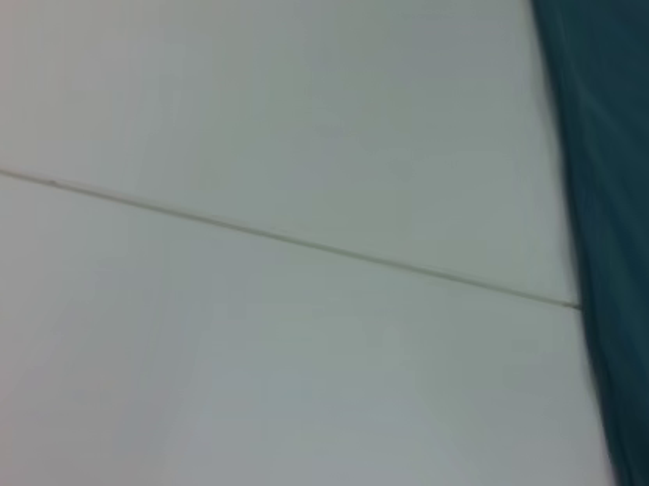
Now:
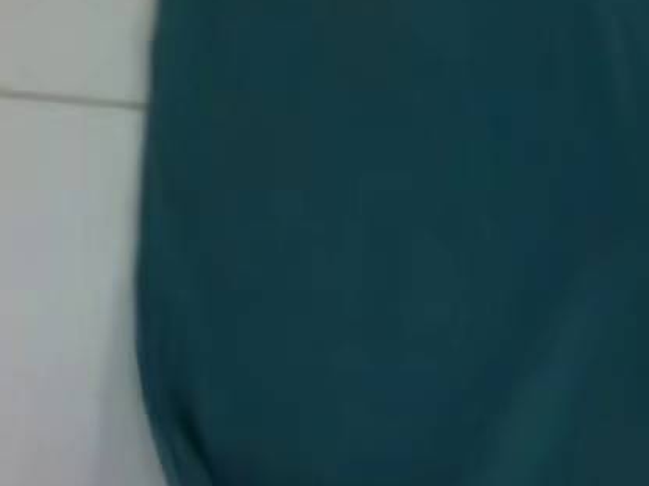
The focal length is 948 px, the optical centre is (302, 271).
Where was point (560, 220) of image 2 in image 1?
out of view
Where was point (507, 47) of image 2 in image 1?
out of view
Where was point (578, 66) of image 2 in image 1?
out of view
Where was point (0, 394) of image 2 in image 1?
out of view
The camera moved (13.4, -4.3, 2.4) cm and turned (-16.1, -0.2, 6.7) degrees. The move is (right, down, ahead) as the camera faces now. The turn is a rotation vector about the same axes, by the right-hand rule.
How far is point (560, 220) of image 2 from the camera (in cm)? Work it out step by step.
In image 1: out of view, so can't triangulate
Depth: about 31.8 cm
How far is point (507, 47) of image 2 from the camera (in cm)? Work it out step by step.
In image 1: out of view, so can't triangulate
Depth: about 35.0 cm
